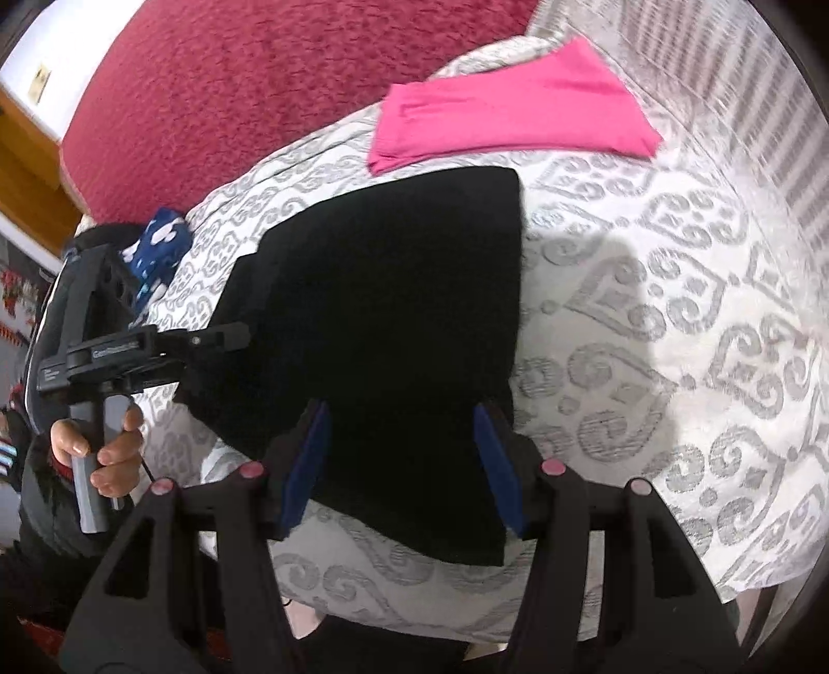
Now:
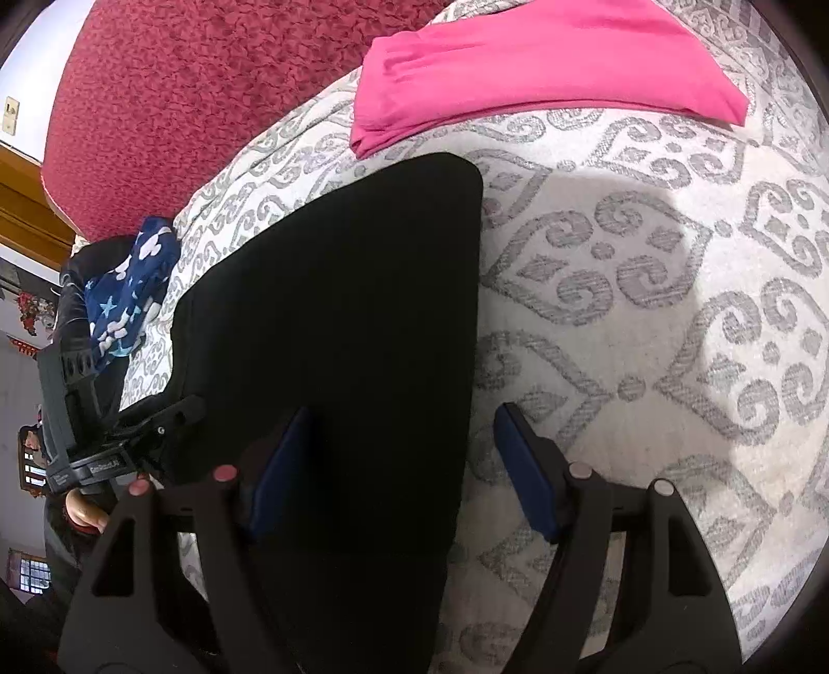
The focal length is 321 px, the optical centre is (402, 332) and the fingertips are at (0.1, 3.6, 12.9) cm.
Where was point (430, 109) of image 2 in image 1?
[430, 144]
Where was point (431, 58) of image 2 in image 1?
[435, 106]
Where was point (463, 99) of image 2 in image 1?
[455, 139]
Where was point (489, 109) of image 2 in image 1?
[471, 148]
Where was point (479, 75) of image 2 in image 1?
[469, 122]
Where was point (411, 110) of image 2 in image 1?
[415, 144]
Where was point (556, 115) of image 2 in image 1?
[516, 155]
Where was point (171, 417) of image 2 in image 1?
[210, 334]
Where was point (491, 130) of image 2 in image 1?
[470, 164]
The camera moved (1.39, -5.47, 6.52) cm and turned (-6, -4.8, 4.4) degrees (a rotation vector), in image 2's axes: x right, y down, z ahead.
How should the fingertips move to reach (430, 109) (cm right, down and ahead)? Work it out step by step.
Same point in image 1: (430, 144)
Lens distortion: too large to triangulate
Estimated depth ≈ 17.7 cm
Right of the camera ≈ 1.9 cm
Down from the camera ≈ -15.0 cm
Offset = (right, down, depth) - fingertips = (1.9, -15.0, 17.7) - (0.1, 3.6, 12.9) = (1.8, -18.6, 4.8) cm
Is that point where the fingertips would close? no
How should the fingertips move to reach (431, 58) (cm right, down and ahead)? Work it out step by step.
Same point in image 1: (435, 106)
Lens distortion: too large to triangulate
Estimated depth ≈ 17.9 cm
Right of the camera ≈ 2.2 cm
Down from the camera ≈ -21.2 cm
Offset = (right, down, depth) - fingertips = (2.2, -21.2, 17.9) - (0.1, 3.6, 12.9) = (2.1, -24.8, 5.0) cm
Is that point where the fingertips would close? no
